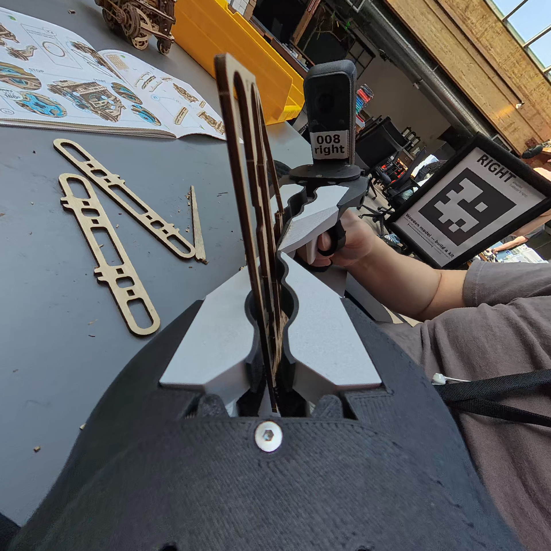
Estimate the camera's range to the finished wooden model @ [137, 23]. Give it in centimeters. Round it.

The finished wooden model @ [137, 23] sits about 31 cm away.

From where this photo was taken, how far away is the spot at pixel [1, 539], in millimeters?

71 mm from the camera.

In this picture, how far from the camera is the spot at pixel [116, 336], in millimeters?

That's 126 mm.

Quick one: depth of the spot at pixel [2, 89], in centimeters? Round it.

17 cm or so.

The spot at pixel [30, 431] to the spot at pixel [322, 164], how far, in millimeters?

Estimated: 291 mm.

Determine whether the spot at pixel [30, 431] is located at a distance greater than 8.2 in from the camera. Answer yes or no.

no

